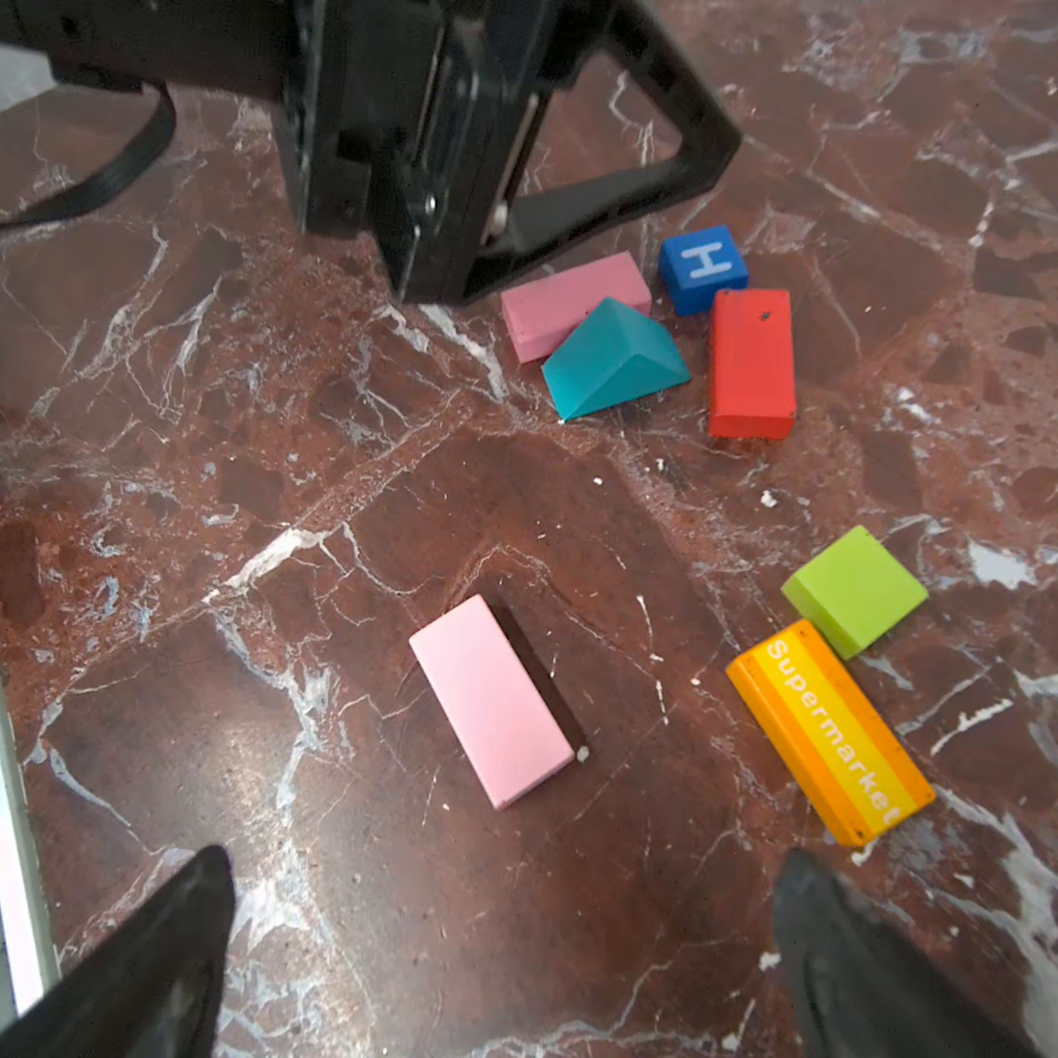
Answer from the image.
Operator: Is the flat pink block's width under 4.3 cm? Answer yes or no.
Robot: yes
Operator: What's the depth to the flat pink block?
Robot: I'd say 19.7 cm.
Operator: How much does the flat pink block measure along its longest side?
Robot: It's 6.0 cm long.
